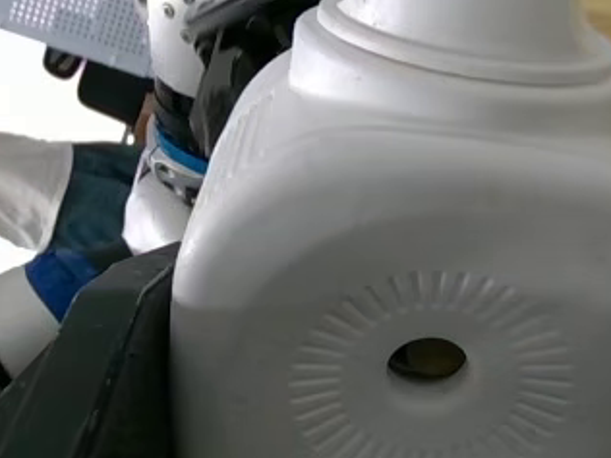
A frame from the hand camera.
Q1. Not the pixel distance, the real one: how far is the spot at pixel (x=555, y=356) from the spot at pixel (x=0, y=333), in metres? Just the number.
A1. 0.352

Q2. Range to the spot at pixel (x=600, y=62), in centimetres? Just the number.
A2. 7.7

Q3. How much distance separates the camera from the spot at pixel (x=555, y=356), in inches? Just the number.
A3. 3.1

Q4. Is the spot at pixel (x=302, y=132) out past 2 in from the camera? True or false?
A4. True

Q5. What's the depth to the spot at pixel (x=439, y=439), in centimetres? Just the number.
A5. 8.6

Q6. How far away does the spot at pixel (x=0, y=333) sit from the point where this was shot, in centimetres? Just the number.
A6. 38.3

